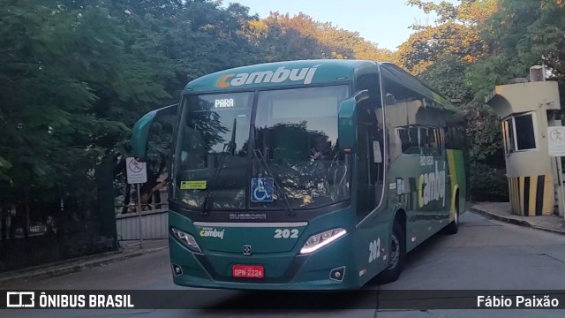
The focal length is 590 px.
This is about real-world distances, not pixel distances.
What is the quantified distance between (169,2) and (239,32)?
5.91 metres

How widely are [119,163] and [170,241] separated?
41.6ft

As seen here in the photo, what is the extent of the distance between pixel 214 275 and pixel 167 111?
2.52 m

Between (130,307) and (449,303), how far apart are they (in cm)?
461

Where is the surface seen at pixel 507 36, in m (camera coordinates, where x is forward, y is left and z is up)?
(22.39, -8.59, 4.68)

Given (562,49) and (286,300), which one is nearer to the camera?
(286,300)

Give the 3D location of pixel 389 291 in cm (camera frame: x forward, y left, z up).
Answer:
(872, -160, -197)

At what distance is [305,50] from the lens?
46.0 m

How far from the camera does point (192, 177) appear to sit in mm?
7637

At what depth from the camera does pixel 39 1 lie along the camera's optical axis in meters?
10.2

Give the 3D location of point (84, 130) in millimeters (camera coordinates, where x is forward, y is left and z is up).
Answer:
(12836, 4344, 629)

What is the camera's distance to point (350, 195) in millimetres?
7188

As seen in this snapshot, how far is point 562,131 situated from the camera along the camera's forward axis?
1574 centimetres

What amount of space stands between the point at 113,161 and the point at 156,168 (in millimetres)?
3629

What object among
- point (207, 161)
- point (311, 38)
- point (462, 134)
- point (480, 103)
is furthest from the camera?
point (311, 38)

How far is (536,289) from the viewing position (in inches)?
331

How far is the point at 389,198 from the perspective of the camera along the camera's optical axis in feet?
28.8

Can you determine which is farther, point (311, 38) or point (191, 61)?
point (311, 38)

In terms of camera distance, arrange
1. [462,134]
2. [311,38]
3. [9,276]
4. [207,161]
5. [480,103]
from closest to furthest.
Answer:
[207,161]
[9,276]
[462,134]
[480,103]
[311,38]

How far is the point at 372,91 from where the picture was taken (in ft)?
27.6

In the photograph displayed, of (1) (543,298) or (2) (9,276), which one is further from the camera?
(2) (9,276)

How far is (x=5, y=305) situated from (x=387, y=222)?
255 inches

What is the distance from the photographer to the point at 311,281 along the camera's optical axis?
23.2 feet
